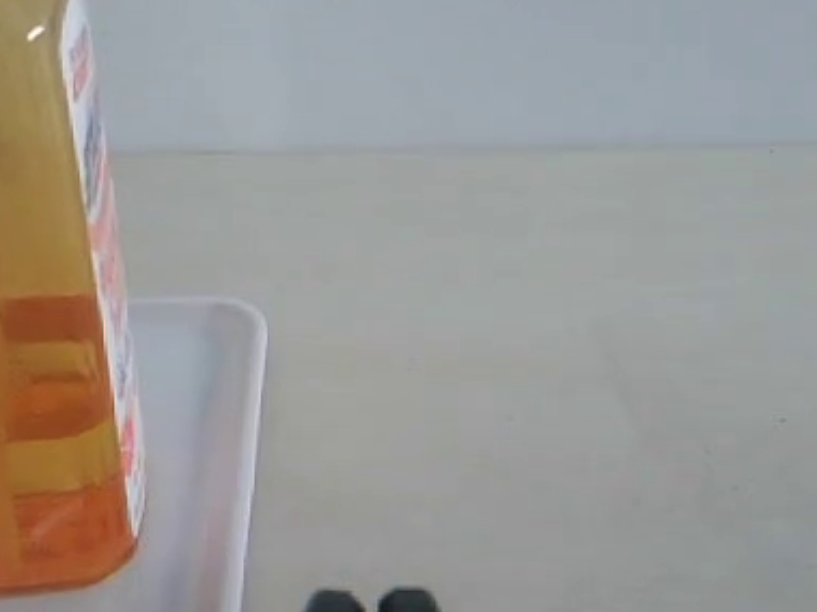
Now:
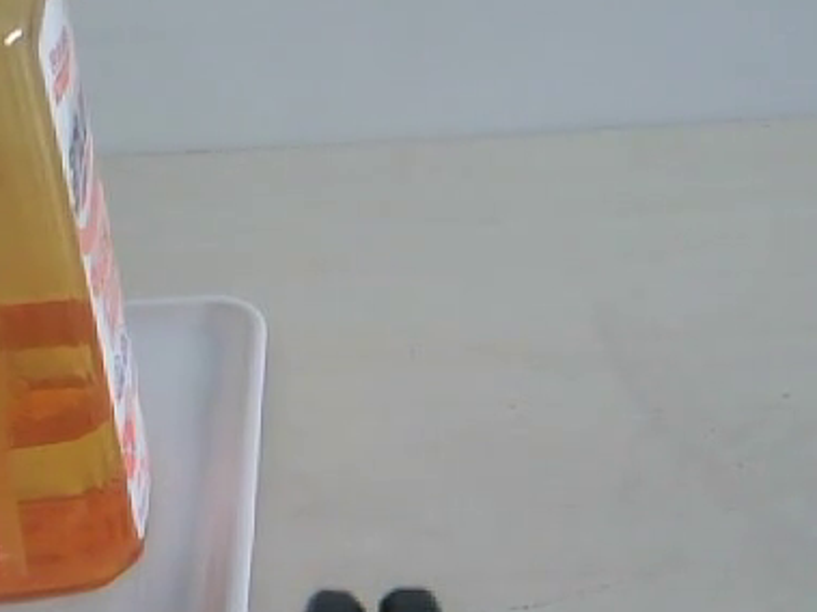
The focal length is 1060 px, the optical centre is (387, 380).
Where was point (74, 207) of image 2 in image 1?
[85, 204]
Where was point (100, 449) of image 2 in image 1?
[99, 446]
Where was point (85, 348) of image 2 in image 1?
[89, 344]
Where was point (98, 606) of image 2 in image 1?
[90, 603]
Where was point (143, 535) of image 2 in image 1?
[137, 534]
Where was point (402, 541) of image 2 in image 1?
[396, 550]
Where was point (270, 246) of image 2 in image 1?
[275, 250]
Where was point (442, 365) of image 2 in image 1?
[443, 375]
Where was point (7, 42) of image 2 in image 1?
[29, 37]
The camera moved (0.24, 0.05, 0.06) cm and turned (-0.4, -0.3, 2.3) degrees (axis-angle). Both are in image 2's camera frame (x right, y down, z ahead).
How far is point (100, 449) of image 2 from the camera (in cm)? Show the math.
Same point in image 1: (99, 446)
Lens distortion: small
With the camera's turn undone = (99, 446) rotated by (0.4, 0.3, -2.3) degrees = (108, 450)
Disparity in x = 108 - 100 = 8 px, too small to triangulate
Depth by eye ≈ 33.1 cm
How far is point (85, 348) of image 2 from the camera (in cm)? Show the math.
Same point in image 1: (89, 344)
Lens distortion: small
With the camera's turn undone = (89, 344) rotated by (0.4, 0.3, -2.3) degrees = (94, 349)
Disparity in x = 94 - 85 = 9 px, too small to triangulate
Depth by eye ≈ 30.9 cm
